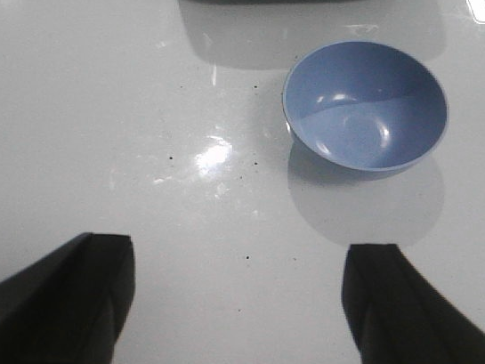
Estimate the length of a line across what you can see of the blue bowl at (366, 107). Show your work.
Actual span ≈ 13.1 cm
Edge pixels: (284, 106), (447, 106)
Apparent span = 447 - 284 = 163 px
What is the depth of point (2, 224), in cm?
36.6
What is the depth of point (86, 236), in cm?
10.7
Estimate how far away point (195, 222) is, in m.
0.37
